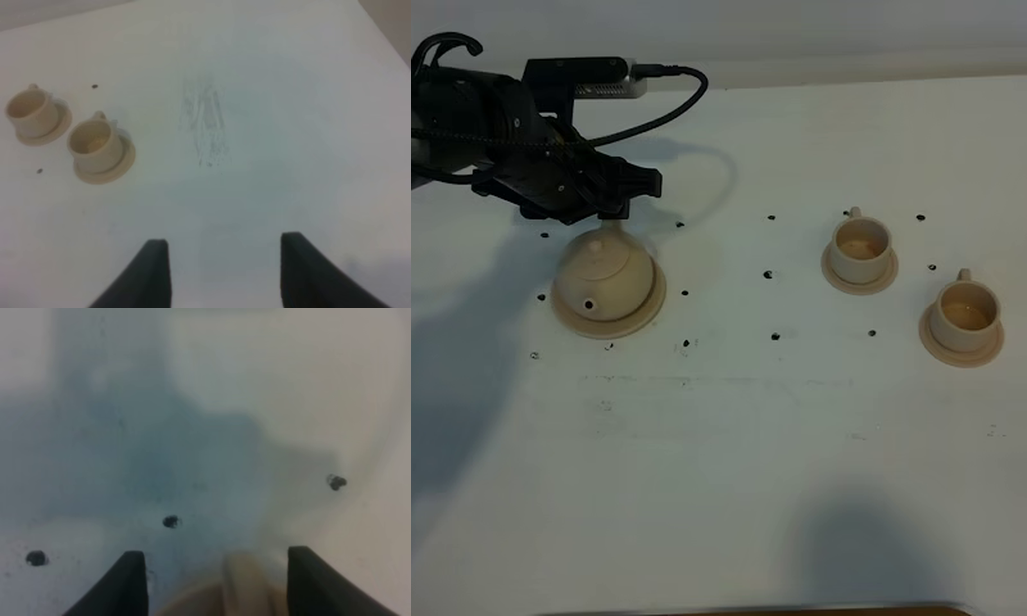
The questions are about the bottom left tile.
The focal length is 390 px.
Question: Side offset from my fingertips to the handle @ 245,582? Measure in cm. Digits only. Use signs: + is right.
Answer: 1.3

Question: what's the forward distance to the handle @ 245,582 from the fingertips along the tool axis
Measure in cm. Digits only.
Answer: 3.4

